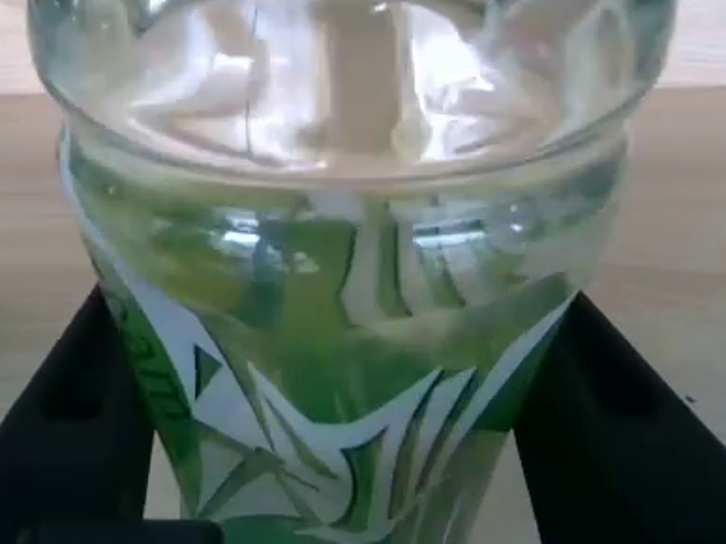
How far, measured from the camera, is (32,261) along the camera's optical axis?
0.988 feet

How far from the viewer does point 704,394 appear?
0.26m

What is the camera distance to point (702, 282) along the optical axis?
1.021ft

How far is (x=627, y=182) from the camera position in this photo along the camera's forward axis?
1.226 feet

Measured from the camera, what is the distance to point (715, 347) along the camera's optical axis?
0.28m

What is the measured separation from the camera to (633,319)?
288 millimetres

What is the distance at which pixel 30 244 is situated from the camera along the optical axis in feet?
1.02

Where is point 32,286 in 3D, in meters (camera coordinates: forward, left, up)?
(0.286, 0.161, -0.007)

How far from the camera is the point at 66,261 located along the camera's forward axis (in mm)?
302

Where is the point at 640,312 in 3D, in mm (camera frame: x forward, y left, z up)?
(292, -121, -17)

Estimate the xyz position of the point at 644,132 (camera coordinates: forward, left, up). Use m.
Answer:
(0.420, -0.178, 0.090)

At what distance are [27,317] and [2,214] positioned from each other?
0.10 m

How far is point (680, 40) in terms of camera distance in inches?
17.97
